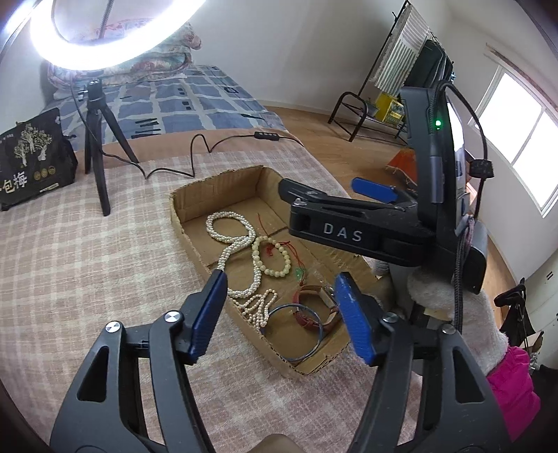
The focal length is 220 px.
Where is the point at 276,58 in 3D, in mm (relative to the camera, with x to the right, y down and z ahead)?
(-27, -1252, 1319)

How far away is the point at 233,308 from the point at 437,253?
0.174 m

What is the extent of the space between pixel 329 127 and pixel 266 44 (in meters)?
0.911

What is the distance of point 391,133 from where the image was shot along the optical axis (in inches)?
98.74

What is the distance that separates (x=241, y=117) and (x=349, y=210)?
61.9cm

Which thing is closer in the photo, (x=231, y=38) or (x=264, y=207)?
(x=264, y=207)

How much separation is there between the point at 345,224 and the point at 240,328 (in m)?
0.177

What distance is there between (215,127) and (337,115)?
1854mm

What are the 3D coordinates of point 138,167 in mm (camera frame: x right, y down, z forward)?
(-265, -99, 332)

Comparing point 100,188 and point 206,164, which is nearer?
point 100,188

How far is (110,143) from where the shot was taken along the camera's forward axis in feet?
1.137

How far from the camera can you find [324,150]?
1393 mm

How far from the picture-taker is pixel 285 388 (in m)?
0.189

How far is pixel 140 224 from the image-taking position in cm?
26.5

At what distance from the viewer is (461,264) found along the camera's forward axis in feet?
0.257

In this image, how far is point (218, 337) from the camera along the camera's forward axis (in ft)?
0.682

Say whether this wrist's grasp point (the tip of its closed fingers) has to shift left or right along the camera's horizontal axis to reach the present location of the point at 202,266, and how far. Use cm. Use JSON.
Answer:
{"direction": "left", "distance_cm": 7.8}

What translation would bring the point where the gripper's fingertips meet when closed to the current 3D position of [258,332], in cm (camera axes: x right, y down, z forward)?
(-1.8, 6.3, 3.8)

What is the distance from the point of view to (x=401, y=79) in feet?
4.913

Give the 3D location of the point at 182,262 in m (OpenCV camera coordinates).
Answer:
(-0.124, 0.055, 0.253)

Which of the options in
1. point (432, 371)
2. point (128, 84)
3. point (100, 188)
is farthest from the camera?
point (128, 84)

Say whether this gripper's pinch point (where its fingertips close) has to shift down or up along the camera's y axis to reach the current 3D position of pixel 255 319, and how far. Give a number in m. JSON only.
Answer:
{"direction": "down", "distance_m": 0.080}

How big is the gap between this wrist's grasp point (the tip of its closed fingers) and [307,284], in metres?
0.165

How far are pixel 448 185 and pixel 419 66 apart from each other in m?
2.318

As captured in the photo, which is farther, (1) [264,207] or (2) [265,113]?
(2) [265,113]

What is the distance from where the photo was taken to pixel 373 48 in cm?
149.8

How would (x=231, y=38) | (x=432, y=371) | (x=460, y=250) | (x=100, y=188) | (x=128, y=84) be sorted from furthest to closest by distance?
(x=231, y=38) → (x=128, y=84) → (x=100, y=188) → (x=460, y=250) → (x=432, y=371)
